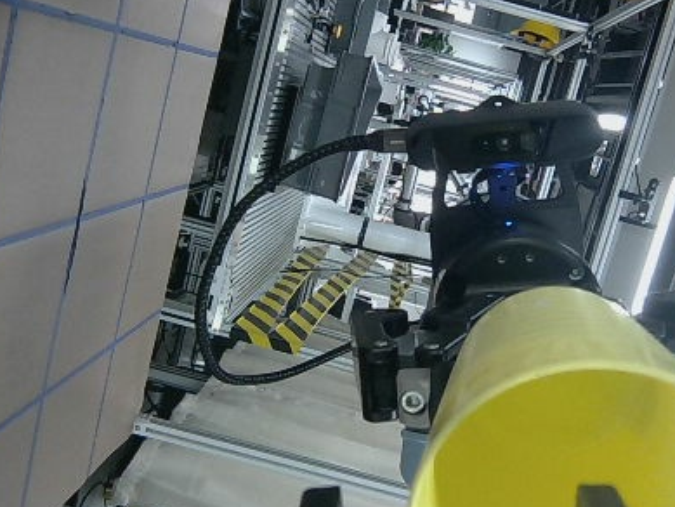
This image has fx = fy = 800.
**At what distance from the camera does the spot at pixel (587,358) appear? In cm, please. A rough figure will do. Answer in JSON.**
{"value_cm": 15}

**What's the z-distance of the spot at pixel (575,216) from the camera? In cm, please. A rough figure will do. Answer in JSON.**
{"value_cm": 36}

**Determine the additional camera distance of the spot at pixel (275,502) over the spot at pixel (91,398). In cm, please. A rough figure will do. Answer in JSON.**
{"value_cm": 126}

**Depth of the spot at pixel (524,240) from the viewer? In cm, please. A rough figure will do. Answer in JSON.**
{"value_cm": 34}

**does the spot at pixel (72,190) sit closer to the lens than the spot at pixel (434,450) does
Answer in JSON.**
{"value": false}

**Let me check the distance from the spot at pixel (524,240) to the spot at pixel (434,450). In cm, please. A rough figure will do. Answer in JSON.**
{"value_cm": 19}

